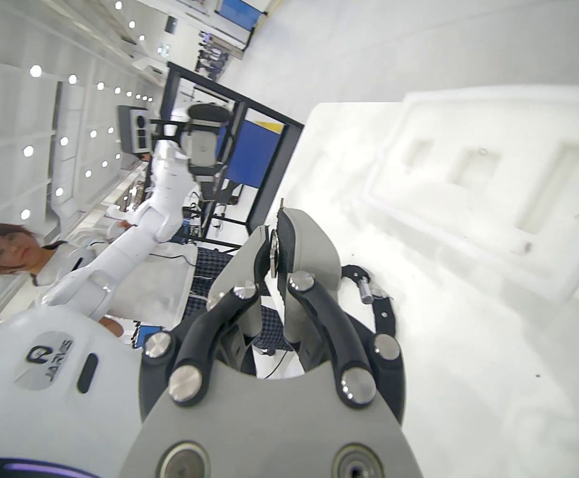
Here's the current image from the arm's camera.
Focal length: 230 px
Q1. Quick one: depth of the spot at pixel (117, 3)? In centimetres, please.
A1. 383.4 cm.

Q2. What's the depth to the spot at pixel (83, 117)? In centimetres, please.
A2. 488.0 cm.

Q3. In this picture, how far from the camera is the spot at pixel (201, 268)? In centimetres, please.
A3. 101.8 cm.

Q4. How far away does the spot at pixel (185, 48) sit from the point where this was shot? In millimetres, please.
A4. 5029 mm.

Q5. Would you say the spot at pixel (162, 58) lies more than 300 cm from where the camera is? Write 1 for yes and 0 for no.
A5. 1

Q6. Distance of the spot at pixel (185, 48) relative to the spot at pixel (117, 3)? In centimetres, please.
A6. 154.0 cm.

